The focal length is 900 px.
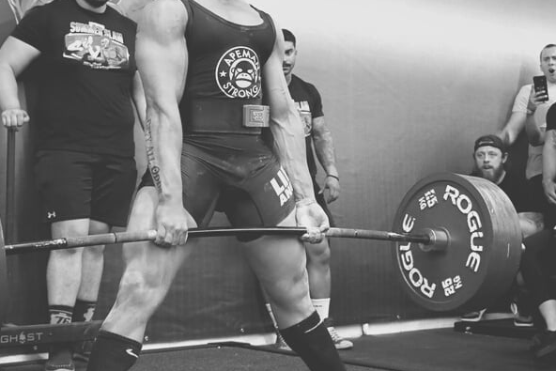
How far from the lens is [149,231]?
2.17 metres

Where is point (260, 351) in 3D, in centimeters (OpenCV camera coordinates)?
(-8, 73, 399)

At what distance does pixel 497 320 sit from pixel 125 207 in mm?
2534

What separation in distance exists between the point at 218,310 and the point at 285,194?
193cm

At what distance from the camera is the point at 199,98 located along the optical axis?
2.35m

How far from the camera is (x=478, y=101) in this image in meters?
5.52

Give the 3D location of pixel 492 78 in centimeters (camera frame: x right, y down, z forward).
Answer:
(131, -66, 559)

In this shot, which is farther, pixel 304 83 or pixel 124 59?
pixel 304 83

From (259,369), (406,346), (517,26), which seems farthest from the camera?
(517,26)

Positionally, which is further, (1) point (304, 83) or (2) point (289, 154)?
(1) point (304, 83)

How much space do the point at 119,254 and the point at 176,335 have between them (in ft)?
1.56

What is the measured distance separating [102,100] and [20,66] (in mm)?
348

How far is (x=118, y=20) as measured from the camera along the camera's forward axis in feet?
12.0

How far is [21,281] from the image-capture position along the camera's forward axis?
362cm

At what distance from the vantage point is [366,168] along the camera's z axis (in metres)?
4.92

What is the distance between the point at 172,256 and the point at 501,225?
1030mm

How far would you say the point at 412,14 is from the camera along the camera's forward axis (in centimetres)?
518

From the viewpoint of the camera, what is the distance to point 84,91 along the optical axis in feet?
11.4

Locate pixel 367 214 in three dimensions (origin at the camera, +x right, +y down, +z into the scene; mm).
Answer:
(483, 156, 4919)

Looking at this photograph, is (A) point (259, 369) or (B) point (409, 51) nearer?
(A) point (259, 369)

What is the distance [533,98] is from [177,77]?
3.50m

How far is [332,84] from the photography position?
4.76m

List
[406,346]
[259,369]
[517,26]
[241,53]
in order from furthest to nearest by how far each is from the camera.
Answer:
1. [517,26]
2. [406,346]
3. [259,369]
4. [241,53]
